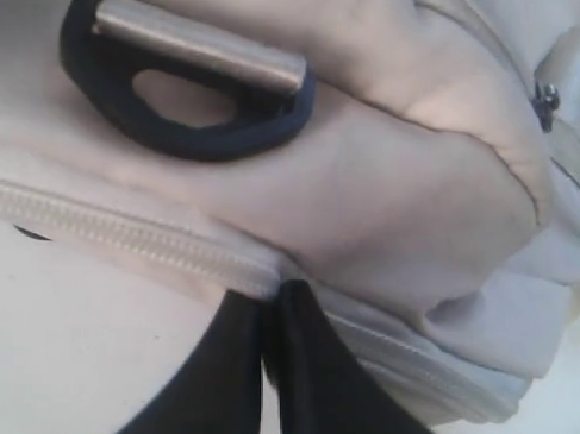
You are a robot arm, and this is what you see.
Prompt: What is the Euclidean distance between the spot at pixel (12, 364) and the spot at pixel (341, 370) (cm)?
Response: 19.8 centimetres

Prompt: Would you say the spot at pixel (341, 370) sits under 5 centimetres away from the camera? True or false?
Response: false

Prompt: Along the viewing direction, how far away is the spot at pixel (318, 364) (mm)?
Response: 86 millimetres

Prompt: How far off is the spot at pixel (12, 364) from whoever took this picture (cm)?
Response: 23.9 centimetres

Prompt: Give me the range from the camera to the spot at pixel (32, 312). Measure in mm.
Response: 242 millimetres

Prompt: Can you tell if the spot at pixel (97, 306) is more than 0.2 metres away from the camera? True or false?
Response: true

